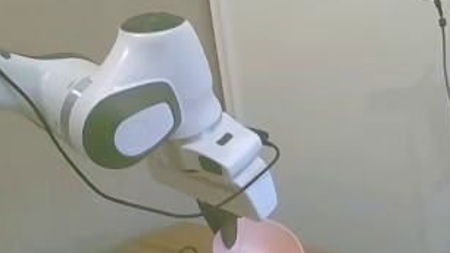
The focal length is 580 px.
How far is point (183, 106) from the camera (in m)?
0.63
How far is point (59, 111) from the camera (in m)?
0.60
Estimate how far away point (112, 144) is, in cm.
57.5
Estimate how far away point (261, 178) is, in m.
0.68
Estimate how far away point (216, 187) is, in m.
0.71
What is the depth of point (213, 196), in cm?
73.0
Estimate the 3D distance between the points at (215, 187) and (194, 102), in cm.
12.5
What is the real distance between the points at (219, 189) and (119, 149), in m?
0.16
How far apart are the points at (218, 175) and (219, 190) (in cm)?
4.3
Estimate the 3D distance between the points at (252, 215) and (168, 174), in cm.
14.3
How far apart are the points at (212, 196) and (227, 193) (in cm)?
3.4
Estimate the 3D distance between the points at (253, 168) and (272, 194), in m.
0.05
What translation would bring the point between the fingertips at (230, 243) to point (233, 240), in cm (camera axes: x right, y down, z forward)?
0.5, -0.6, -1.2
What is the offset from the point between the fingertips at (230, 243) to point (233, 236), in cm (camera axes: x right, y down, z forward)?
0.5, -1.3, -1.7
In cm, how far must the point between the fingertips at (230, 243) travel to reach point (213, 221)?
5.3
